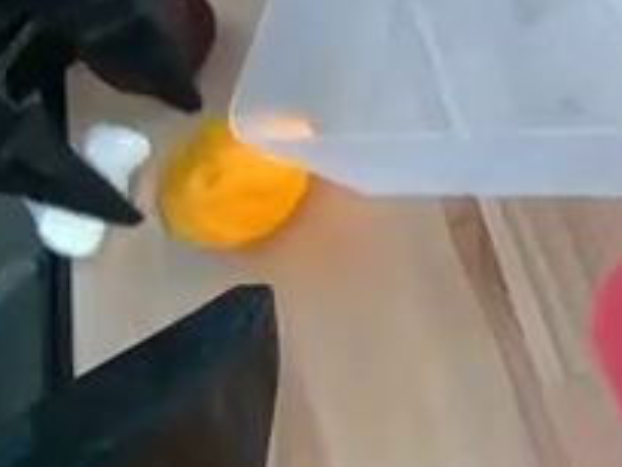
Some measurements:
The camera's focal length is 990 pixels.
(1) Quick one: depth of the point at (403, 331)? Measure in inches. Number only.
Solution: 15.6
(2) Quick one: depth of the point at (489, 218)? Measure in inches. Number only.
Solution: 15.3
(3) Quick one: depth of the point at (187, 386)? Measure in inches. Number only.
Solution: 3.3
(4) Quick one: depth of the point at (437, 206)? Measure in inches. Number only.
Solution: 16.1
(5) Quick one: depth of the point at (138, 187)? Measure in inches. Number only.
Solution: 21.5
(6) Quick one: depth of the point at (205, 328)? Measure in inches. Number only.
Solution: 3.8
